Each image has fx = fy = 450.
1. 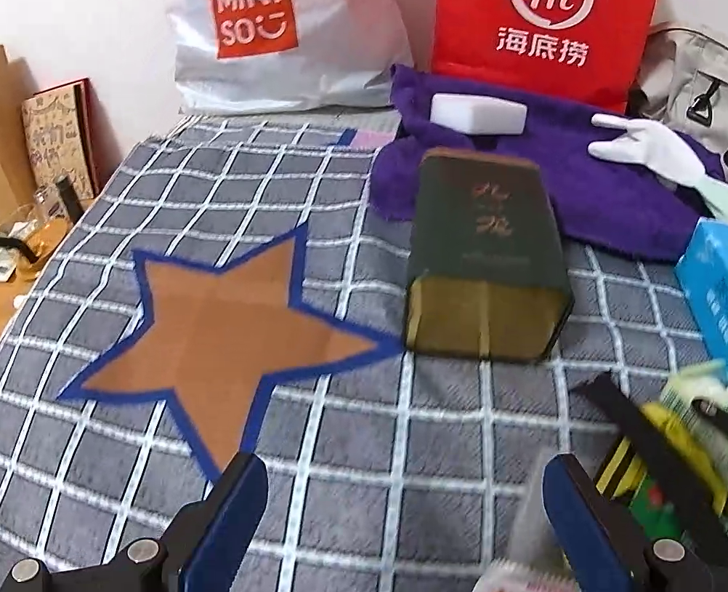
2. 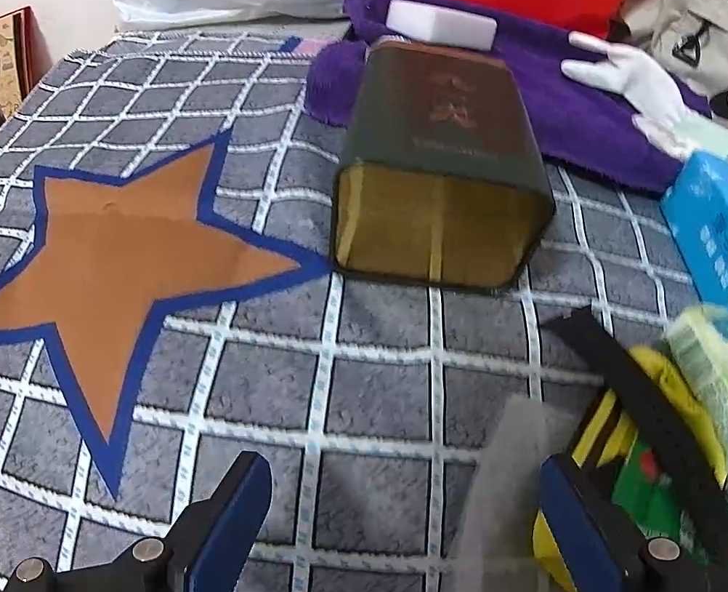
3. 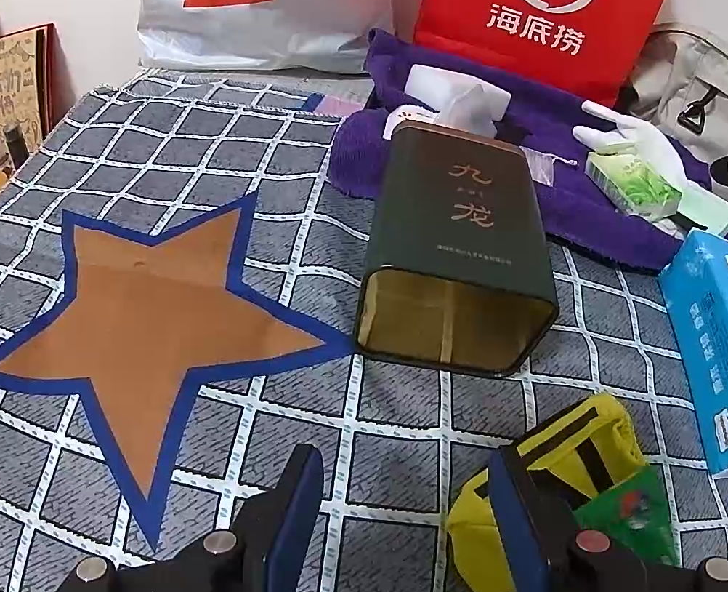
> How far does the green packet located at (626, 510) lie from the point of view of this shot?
13.5 cm
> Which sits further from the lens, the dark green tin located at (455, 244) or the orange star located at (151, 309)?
The orange star
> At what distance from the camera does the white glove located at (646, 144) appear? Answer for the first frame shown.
35.3 cm
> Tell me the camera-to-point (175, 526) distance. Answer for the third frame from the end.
7.5 cm
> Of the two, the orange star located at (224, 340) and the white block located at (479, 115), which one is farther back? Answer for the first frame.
The white block
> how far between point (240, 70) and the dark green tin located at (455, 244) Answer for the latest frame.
32.6 cm
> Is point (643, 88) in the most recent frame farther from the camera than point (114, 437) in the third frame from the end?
Yes
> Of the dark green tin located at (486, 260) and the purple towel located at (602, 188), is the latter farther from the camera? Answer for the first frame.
Yes
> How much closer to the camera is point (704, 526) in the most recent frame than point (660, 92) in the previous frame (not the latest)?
13.5 cm
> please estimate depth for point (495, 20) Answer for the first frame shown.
38.5 cm
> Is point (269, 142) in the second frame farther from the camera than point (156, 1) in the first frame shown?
No
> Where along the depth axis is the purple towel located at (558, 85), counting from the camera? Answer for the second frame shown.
33.3 cm
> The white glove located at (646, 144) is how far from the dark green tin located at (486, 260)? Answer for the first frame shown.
29.4 cm
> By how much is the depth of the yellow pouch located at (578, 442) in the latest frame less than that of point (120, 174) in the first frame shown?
19.0 cm
